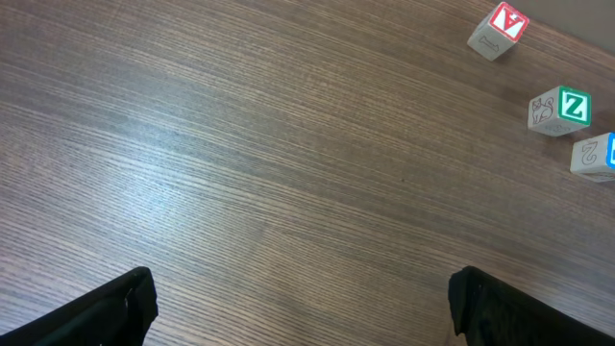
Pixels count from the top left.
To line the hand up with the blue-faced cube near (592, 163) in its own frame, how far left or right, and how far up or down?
Right: 0.239 m; down: 0.034 m

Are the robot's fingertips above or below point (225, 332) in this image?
Above

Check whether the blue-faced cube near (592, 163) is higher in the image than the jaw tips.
Yes

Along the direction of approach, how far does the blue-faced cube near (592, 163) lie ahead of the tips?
0.166 m

